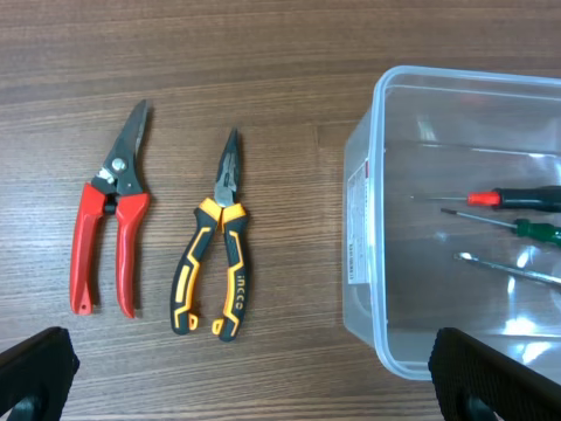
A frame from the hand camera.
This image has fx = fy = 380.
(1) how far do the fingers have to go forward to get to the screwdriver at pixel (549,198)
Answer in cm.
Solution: 21.7 cm
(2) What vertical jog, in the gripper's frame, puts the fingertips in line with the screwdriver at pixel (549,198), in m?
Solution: down by 0.056 m
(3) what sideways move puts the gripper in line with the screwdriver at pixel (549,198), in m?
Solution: right by 0.247 m
